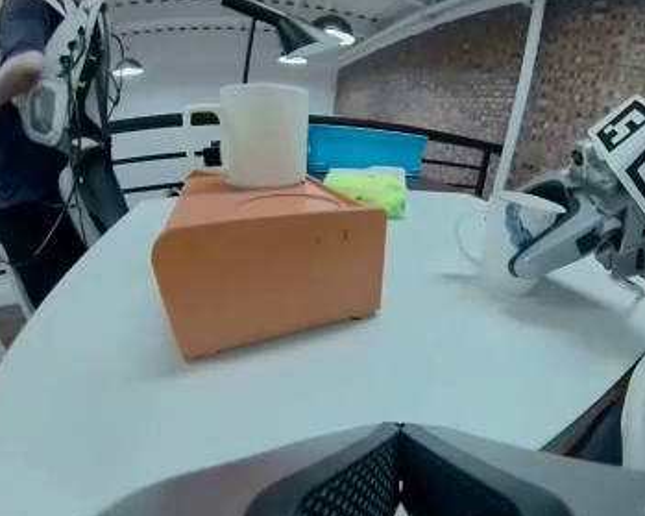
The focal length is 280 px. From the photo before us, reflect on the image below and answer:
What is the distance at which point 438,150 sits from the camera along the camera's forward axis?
9.893 ft

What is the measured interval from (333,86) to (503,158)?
16.124 feet

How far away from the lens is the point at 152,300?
0.23 metres

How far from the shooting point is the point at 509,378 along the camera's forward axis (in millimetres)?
144

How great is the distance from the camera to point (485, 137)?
236.0 cm

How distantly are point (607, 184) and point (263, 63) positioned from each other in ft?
20.54

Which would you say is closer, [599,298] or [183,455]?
[183,455]

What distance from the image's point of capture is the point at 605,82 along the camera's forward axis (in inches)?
45.07

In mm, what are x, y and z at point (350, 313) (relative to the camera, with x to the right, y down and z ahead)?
(19, 41, 202)

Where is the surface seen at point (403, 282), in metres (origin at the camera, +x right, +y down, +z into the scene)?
(0.078, 0.023, 0.261)

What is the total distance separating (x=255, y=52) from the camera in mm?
4850

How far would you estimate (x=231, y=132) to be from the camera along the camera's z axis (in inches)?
10.27

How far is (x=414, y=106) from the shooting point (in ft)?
11.36

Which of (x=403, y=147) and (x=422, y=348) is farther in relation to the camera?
(x=403, y=147)

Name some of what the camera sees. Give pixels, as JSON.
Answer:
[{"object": "person", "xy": [28, 93]}]

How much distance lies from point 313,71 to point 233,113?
6.40 m

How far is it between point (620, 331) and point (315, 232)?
0.31 metres

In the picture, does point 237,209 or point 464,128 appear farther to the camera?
point 464,128
